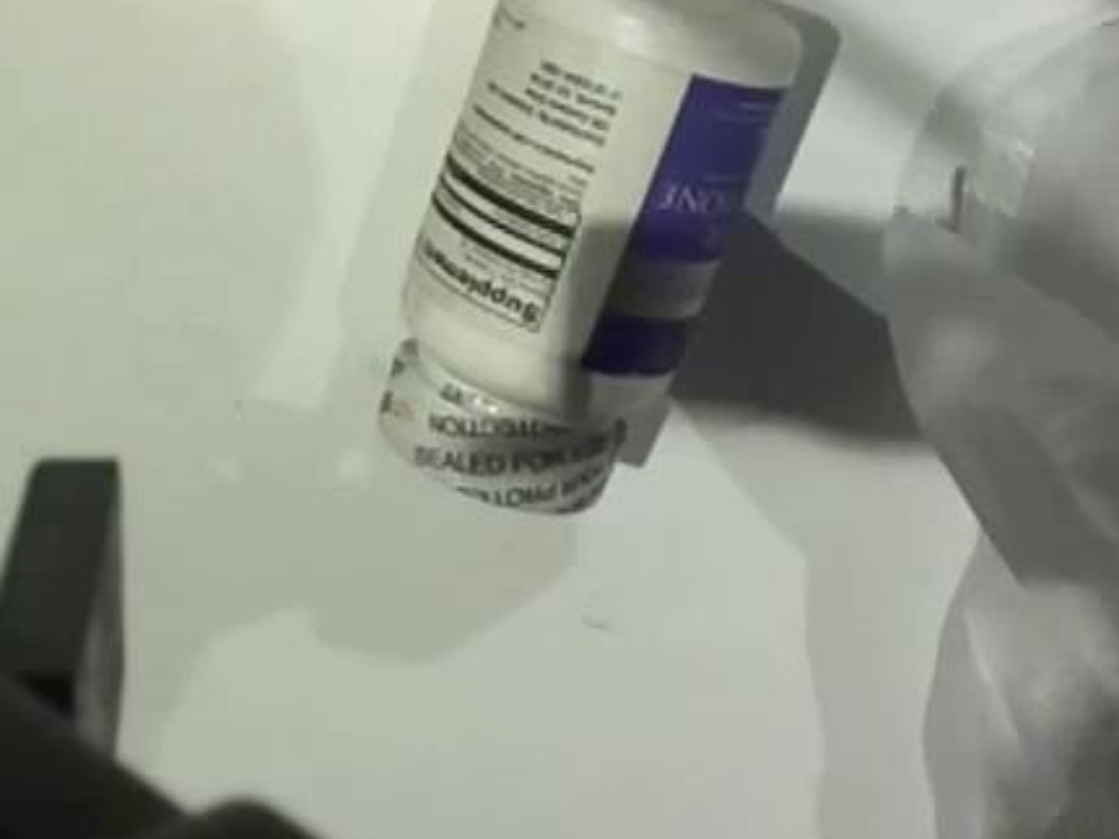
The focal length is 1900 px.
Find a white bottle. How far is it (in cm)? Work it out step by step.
Position in the image: (595, 190)
Edge pixels: (435, 179), (712, 281)
Span in pixels = √((712 − 435)² + (281 − 179)²) = 295 px
Physical span ≈ 4.5 cm
Depth = focal length × physical span / span in pixels = 1900 × 4.5 / 295 = 29.0 cm
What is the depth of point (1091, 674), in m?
0.32
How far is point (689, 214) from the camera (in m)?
0.29
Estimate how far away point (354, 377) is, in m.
0.35
